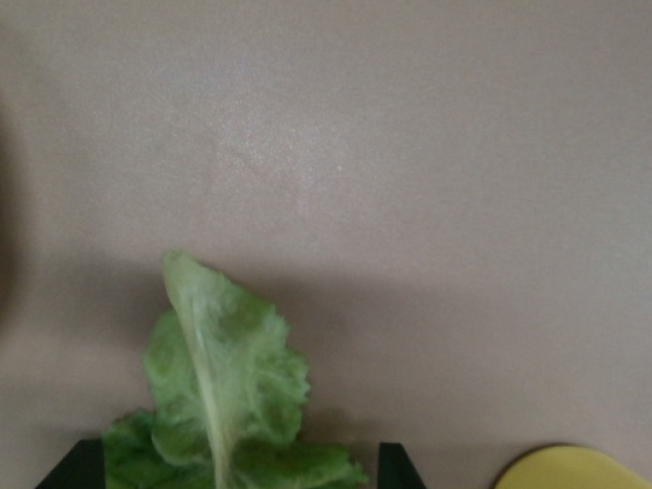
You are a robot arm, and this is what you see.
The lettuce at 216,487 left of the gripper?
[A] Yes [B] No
[A] Yes
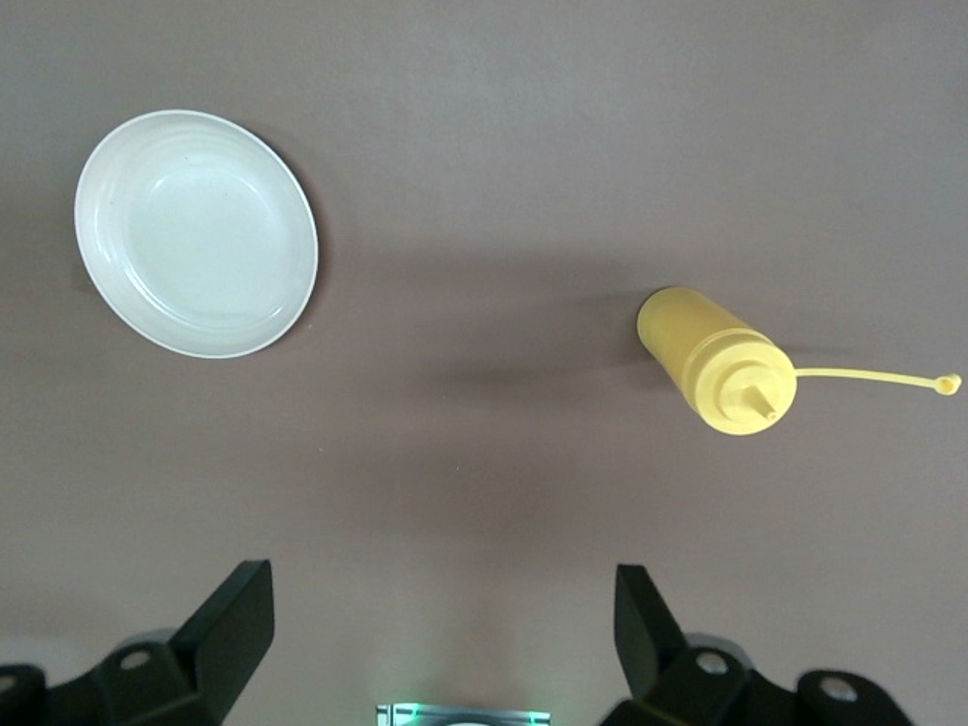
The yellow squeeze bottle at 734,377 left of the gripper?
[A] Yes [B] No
[B] No
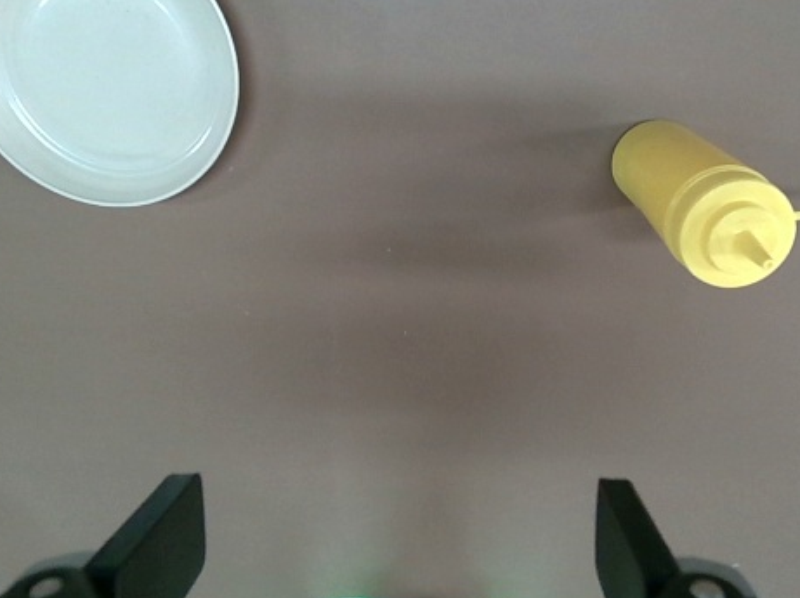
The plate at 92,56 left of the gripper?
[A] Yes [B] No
[A] Yes
